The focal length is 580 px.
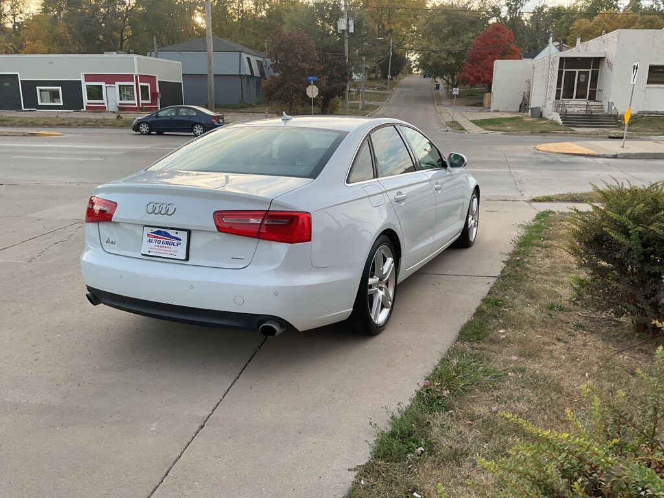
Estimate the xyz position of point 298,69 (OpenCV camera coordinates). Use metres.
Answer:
(-2.32, -12.43, 39.97)

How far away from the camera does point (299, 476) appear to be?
272cm

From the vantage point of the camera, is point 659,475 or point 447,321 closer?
point 659,475

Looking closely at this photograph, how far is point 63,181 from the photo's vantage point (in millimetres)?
12047

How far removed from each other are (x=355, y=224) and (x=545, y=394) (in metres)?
1.61

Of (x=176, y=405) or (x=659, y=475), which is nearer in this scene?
(x=659, y=475)

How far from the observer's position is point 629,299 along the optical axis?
13.2 feet

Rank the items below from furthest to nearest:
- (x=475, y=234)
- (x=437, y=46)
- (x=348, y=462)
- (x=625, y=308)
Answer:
(x=437, y=46), (x=475, y=234), (x=625, y=308), (x=348, y=462)

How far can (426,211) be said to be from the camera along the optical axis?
5.21m

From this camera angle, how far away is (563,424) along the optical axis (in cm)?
306

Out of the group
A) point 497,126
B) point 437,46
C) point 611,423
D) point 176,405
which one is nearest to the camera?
point 611,423

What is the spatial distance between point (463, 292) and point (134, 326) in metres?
2.90

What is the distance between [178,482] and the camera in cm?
268

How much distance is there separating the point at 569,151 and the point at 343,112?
31647mm

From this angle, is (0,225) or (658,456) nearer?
(658,456)

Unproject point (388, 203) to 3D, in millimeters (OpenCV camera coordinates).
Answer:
(439, -354, 4461)

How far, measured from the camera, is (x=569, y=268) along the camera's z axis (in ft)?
19.2

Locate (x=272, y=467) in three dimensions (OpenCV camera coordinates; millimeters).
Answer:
(-291, 1057, 2793)

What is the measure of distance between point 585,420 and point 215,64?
53814mm

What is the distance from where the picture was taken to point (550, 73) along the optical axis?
39.3 metres

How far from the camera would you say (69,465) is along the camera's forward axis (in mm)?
2799

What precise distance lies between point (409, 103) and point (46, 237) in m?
60.3

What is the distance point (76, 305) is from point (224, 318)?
81.6 inches
